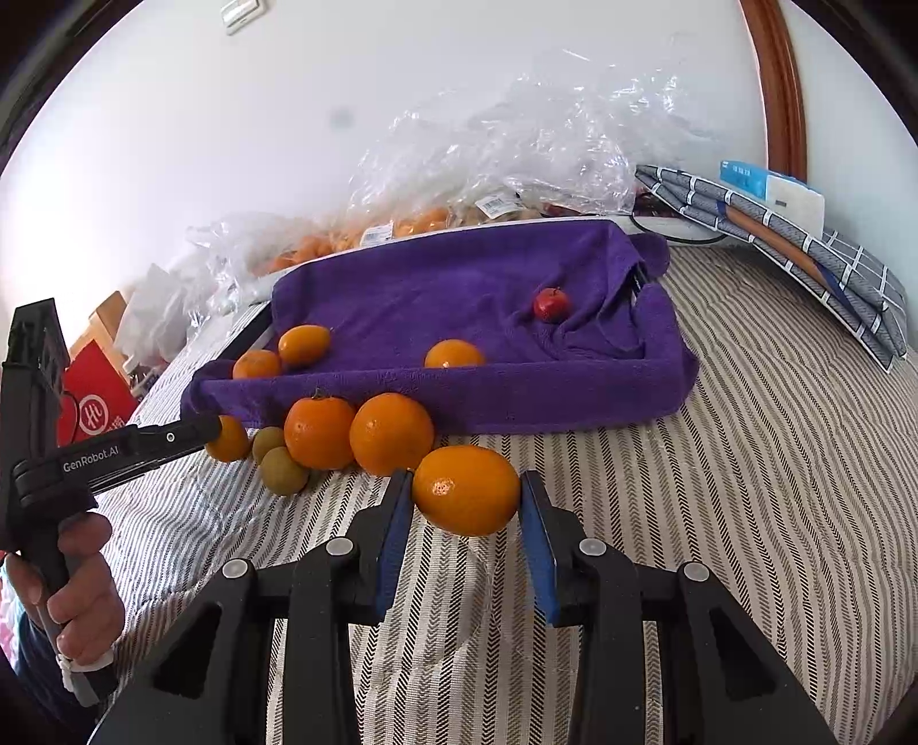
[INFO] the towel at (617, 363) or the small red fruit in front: the towel
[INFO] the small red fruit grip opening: 2.5 centimeters
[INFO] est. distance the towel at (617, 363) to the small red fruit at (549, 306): 8.8 centimeters
